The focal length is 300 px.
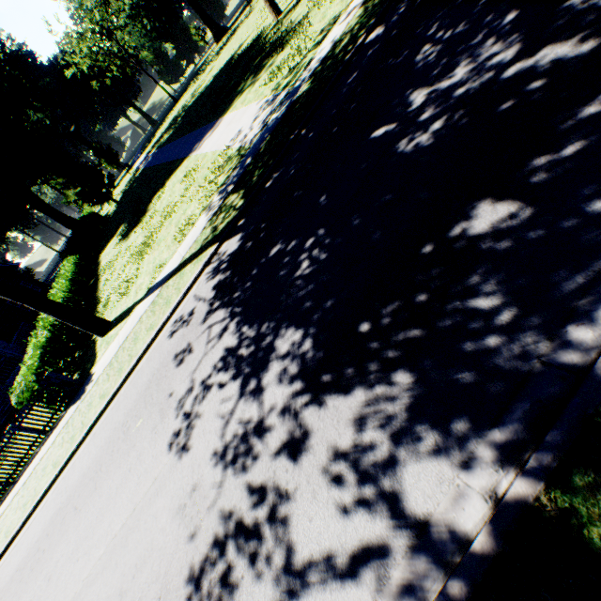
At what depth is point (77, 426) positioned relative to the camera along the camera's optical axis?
32.8ft

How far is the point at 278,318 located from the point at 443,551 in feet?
13.1

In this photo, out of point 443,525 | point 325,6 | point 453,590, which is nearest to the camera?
point 453,590

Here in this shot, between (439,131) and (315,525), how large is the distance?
6247 millimetres

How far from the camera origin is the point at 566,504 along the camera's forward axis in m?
2.25

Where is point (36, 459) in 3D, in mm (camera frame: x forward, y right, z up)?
(11320, -9958, -5996)

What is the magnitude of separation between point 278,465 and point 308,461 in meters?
0.54

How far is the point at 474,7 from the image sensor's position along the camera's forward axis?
20.7 feet

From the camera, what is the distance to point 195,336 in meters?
7.68

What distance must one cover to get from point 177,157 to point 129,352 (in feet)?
66.1

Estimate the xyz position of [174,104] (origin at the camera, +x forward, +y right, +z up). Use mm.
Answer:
(64750, -27215, 42189)

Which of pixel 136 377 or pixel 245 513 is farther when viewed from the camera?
pixel 136 377

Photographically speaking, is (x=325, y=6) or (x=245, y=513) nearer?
(x=245, y=513)

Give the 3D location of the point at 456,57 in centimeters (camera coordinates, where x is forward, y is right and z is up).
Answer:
(592, 308, 478)

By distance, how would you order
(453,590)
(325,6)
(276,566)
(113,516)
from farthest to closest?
(325,6)
(113,516)
(276,566)
(453,590)

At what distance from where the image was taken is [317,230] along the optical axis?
20.6 feet

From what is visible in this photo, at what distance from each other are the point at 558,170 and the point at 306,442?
461cm

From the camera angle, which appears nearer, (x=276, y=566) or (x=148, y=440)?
(x=276, y=566)

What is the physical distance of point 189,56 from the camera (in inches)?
2918

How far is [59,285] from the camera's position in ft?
68.7

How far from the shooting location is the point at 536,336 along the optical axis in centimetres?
295

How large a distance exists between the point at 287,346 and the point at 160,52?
98.8 m

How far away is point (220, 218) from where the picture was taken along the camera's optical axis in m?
10.4
